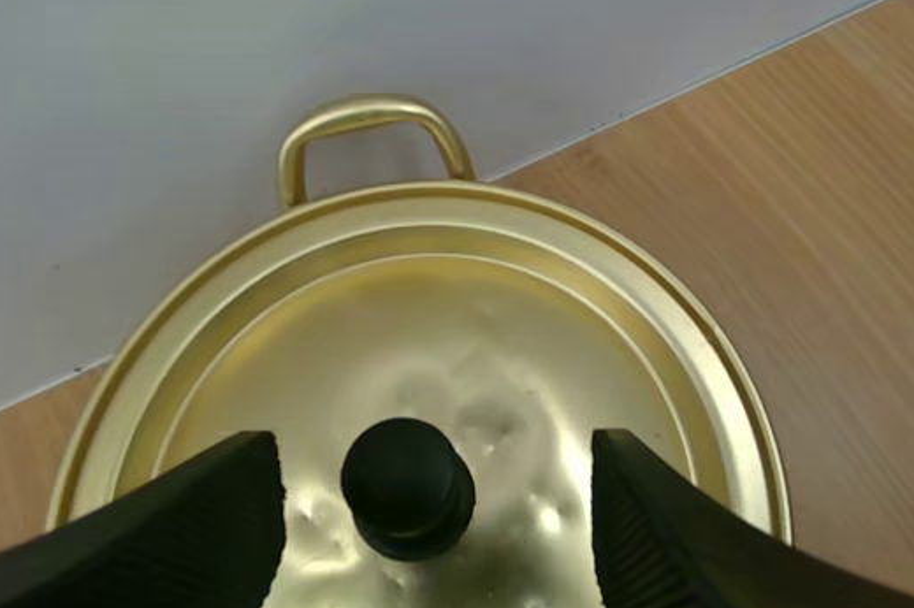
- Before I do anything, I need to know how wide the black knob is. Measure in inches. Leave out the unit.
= 1.0
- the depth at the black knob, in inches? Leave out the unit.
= 5.4
